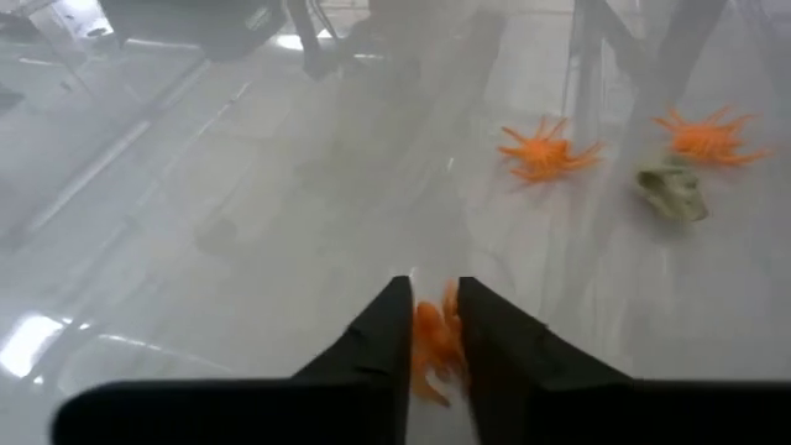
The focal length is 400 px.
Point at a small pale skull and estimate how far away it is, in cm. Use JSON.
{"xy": [670, 193], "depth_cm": 11.4}
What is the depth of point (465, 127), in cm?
15.3
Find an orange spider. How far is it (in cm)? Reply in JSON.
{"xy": [430, 340], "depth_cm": 10.2}
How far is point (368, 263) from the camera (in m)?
0.12
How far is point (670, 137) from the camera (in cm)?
13.9
